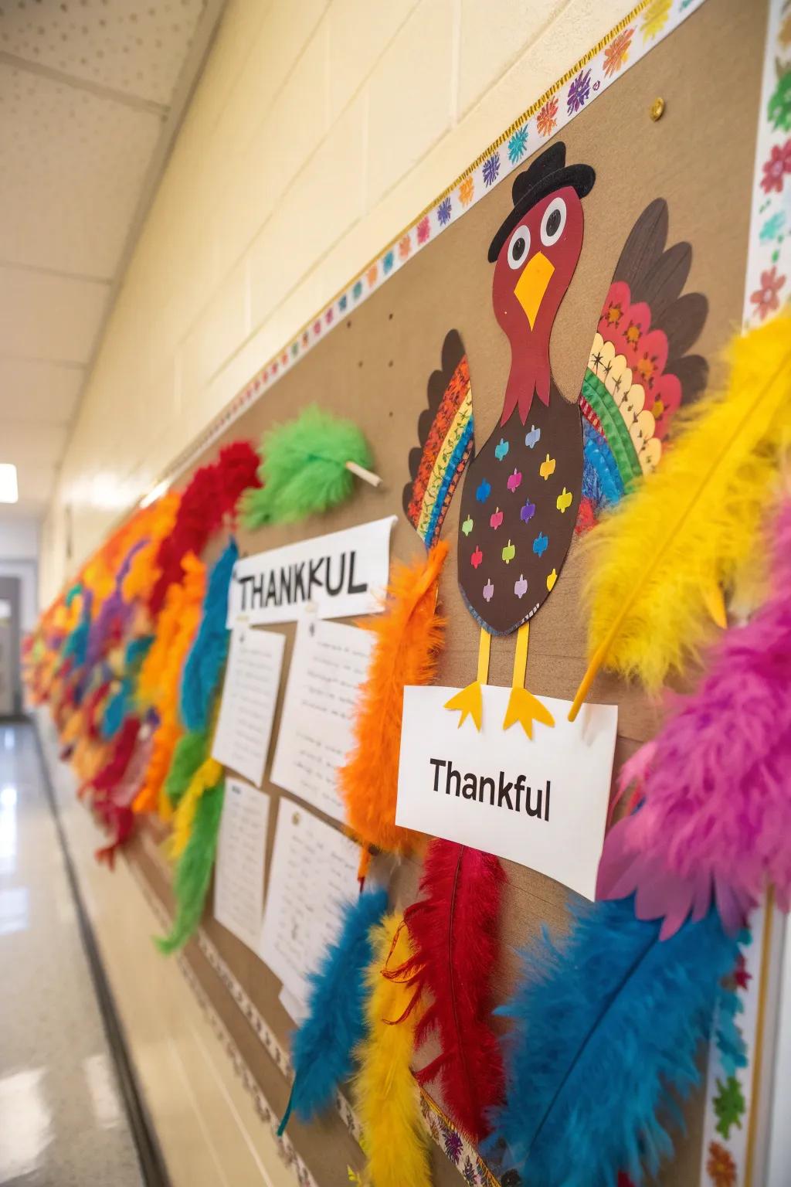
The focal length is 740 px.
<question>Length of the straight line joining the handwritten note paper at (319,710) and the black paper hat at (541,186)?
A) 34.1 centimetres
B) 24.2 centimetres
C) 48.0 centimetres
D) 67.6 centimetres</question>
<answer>D)</answer>
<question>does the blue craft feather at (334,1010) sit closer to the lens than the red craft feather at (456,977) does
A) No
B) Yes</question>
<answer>A)</answer>
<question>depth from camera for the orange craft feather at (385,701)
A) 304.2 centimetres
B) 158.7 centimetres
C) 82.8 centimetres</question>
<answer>C)</answer>
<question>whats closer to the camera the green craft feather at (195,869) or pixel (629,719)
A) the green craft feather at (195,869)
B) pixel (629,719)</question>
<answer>B)</answer>
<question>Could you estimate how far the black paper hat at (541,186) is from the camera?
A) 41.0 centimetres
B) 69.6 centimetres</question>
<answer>B)</answer>
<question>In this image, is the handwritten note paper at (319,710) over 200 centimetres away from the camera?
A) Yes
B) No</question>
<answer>B)</answer>
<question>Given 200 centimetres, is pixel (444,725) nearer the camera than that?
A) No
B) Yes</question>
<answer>B)</answer>
